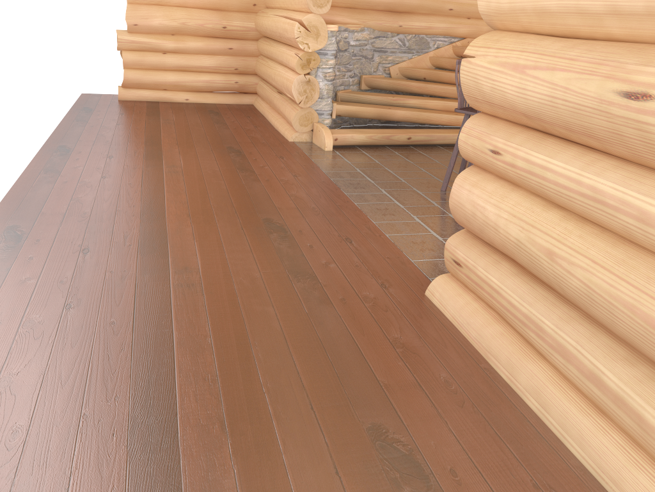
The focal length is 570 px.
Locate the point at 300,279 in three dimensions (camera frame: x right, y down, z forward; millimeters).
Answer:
(-177, 224, 3780)

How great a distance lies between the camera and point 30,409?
243cm

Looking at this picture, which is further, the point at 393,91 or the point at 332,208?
the point at 393,91

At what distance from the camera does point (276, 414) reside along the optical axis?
2507 millimetres

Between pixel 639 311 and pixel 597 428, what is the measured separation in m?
0.58

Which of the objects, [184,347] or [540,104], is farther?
[184,347]

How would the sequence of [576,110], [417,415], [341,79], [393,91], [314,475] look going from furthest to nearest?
1. [393,91]
2. [341,79]
3. [417,415]
4. [576,110]
5. [314,475]

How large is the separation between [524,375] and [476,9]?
7.61m

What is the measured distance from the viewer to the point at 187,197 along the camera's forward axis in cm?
519

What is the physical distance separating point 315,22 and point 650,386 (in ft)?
20.1

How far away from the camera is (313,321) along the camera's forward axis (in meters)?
3.28

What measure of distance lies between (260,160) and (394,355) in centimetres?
411

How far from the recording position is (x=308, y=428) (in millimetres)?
2440

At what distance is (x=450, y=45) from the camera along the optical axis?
910cm

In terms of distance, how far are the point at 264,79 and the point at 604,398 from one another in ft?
27.2

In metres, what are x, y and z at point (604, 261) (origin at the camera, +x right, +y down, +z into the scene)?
(1.13, 0.06, 2.31)

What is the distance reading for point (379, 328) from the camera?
3259 mm

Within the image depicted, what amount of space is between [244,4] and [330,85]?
327 cm

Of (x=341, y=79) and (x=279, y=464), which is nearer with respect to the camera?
(x=279, y=464)

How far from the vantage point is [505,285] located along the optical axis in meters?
3.01

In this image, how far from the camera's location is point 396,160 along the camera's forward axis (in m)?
7.11

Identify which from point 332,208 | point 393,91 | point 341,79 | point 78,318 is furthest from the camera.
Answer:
point 393,91

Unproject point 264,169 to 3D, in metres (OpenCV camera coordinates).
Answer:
(-0.70, -0.85, 6.28)
